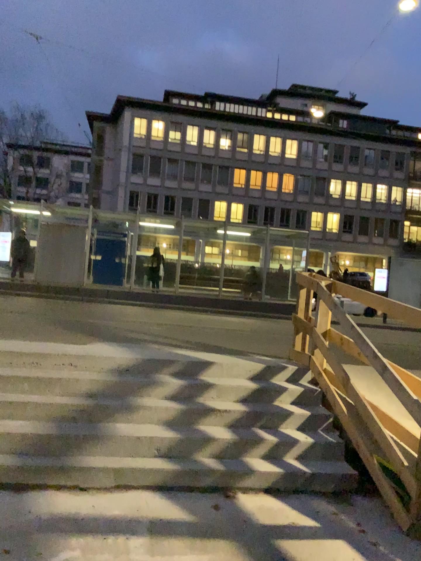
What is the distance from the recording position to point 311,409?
456cm

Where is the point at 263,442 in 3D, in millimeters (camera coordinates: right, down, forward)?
(475, 1498, 4133)

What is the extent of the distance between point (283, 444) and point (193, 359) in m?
1.31

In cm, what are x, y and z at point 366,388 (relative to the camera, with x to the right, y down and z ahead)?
(140, 102, 416)

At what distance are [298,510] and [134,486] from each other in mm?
1236

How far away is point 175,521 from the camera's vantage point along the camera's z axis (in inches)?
124

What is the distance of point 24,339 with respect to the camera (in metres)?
4.94

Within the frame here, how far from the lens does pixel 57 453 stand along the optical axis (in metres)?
3.66

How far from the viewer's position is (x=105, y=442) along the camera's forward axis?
3844mm

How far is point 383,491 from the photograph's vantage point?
3480 millimetres

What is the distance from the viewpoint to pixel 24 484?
11.2ft

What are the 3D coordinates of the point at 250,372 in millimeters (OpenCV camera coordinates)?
(426, 1038, 4910)

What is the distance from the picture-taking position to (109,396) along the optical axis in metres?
4.31

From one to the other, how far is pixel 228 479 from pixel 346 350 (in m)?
1.66

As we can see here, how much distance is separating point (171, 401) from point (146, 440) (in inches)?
20.2

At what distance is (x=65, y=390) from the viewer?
4312 millimetres
